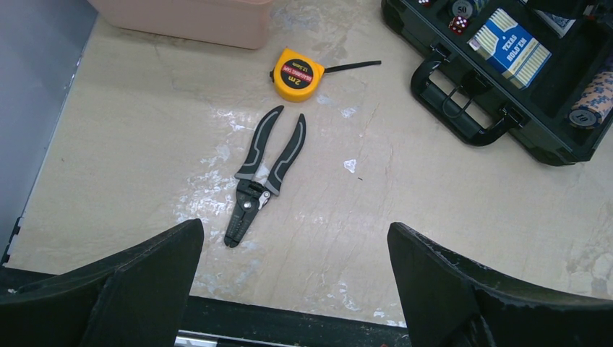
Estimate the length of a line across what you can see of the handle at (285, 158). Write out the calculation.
True size ≈ 9.6 cm
Edge pixels: (270, 190), (305, 120)
Size in the image = √((305 − 270)² + (190 − 120)²) = 78 px
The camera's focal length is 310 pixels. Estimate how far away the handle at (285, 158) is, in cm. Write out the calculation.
Depth = focal length × true size ÷ size in the image = 310 × 9.6 ÷ 78 = 38.2 cm
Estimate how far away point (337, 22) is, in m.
0.426
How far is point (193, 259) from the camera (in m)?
0.134
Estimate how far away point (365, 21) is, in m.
0.433
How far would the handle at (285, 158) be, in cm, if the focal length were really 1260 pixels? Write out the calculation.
Depth = focal length × true size ÷ size in the image = 1260 × 9.6 ÷ 78 = 155.1 cm
